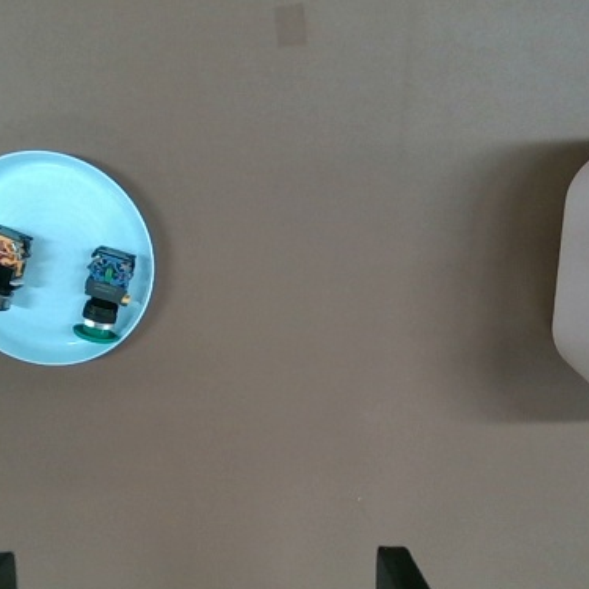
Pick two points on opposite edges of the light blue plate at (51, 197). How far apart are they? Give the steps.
Physical span ≈ 18.2 cm
Opposite edges: (45, 153), (45, 363)
Span in pixels = 363 − 153 = 210 px
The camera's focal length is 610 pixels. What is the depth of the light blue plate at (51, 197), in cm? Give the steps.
Depth = focal length × physical span / span in pixels = 610 × 18.2 / 210 = 52.9 cm
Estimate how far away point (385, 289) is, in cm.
53.9
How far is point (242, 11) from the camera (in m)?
0.473
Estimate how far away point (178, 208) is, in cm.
51.9
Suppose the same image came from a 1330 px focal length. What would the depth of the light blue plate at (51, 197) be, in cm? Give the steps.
Depth = focal length × physical span / span in pixels = 1330 × 18.2 / 210 = 115.3 cm
